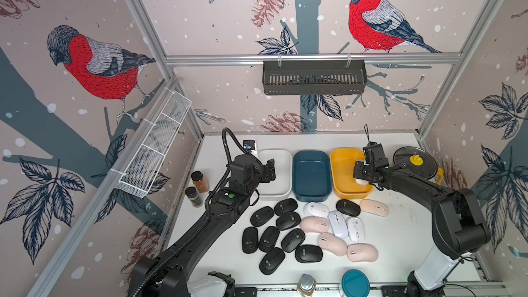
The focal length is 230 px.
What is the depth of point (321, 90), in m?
1.064
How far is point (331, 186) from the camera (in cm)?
95.1
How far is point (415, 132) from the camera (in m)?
1.270
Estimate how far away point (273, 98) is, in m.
1.132
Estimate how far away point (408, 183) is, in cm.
61.0
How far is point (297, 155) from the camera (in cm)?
105.8
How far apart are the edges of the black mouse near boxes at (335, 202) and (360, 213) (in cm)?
10.6
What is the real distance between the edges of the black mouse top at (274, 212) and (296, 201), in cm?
10.0
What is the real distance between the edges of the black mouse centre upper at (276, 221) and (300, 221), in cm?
9.5
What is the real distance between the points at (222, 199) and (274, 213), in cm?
38.1
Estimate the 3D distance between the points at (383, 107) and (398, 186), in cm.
63.1
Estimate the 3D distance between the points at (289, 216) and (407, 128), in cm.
81.7
